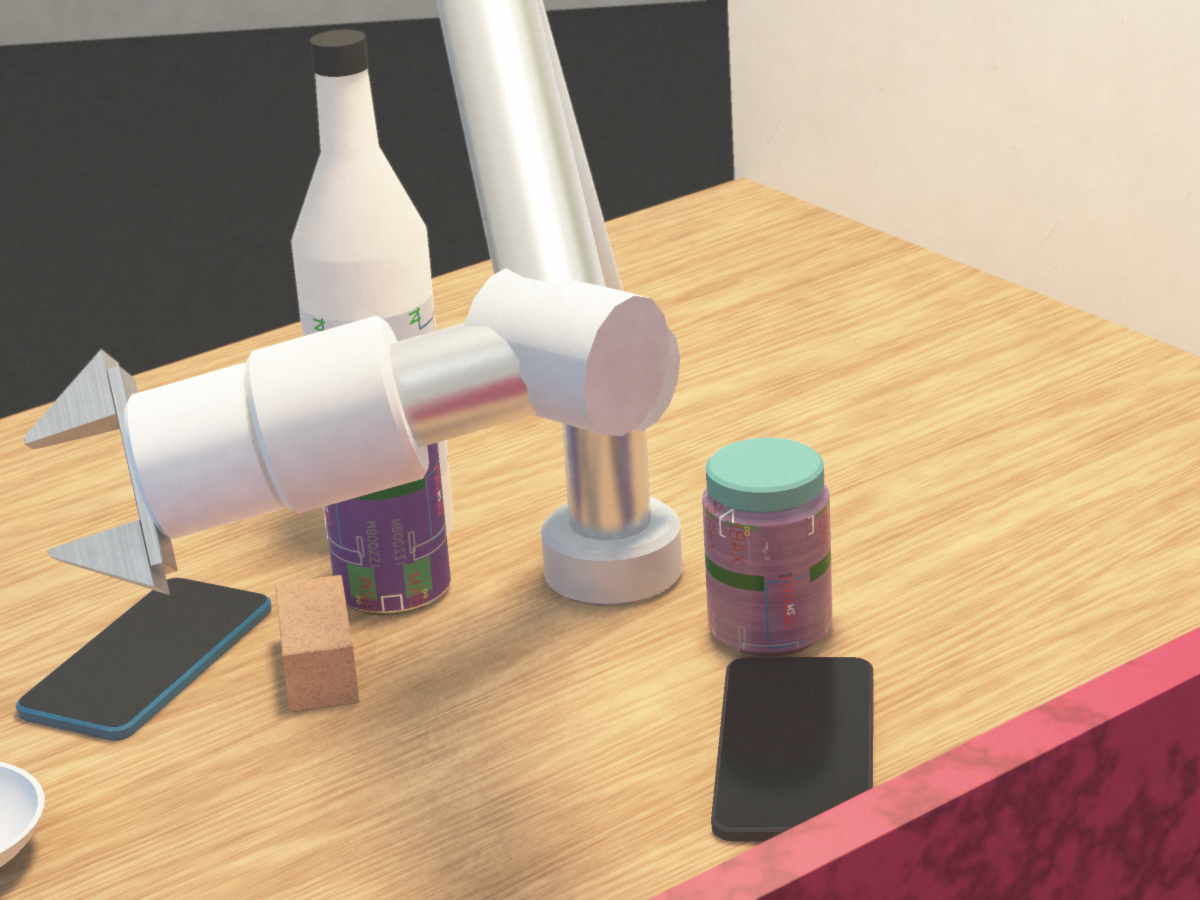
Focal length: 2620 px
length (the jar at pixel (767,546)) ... 0.1m
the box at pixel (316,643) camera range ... 1.4m
